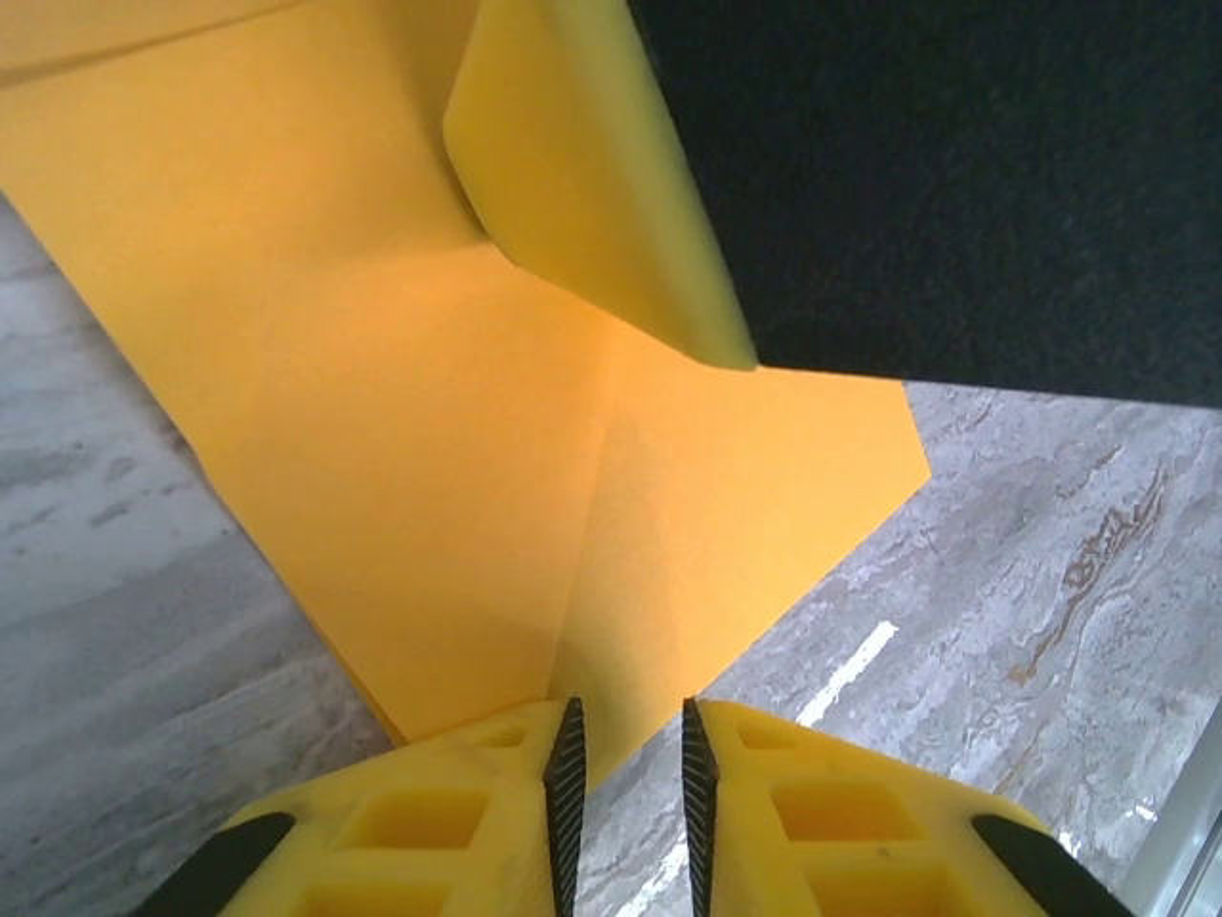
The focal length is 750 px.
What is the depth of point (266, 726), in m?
0.08
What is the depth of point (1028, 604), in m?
0.15
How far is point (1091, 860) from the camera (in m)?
0.18
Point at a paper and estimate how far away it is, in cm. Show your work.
Position in the image: (506, 497)
Edges: (166, 42), (734, 654)
Apparent span = sqrt((734 - 166)^2 + (654 - 42)^2) = 835 px
Real span ≈ 9.8 cm
Depth = focal length * real span / apparent span = 750 * 9.8 / 835 = 8.8 cm
